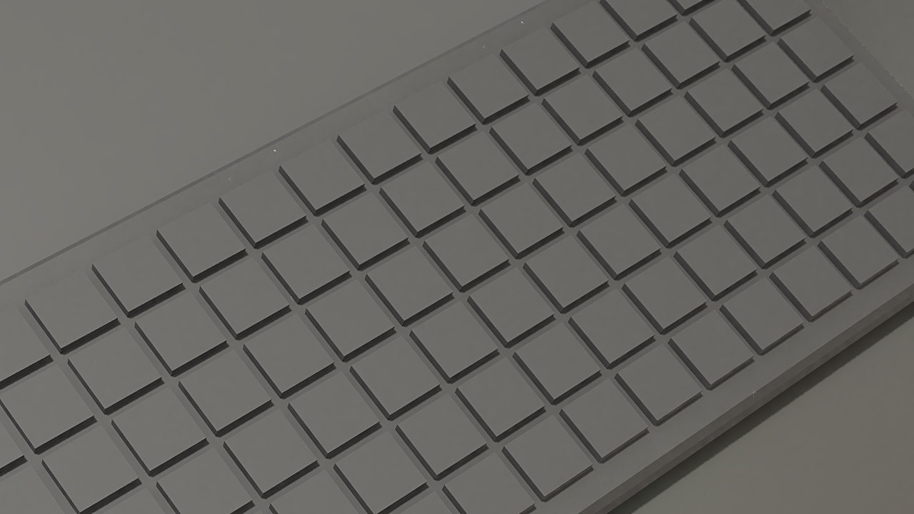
Question: Quick one: depth of the keyboard at x=478, y=278? Tell me briefly.
Answer: Looking through the camera, the keyboard at x=478, y=278 is about 497mm away.

Question: Quick one: depth of the spot at pixel x=53, y=57? Tell me briefly.
Answer: Looking through the camera, the spot at pixel x=53, y=57 is about 524mm away.

Question: Quick one: depth of the spot at pixel x=23, y=484? Tell me briefly.
Answer: Looking through the camera, the spot at pixel x=23, y=484 is about 442mm away.

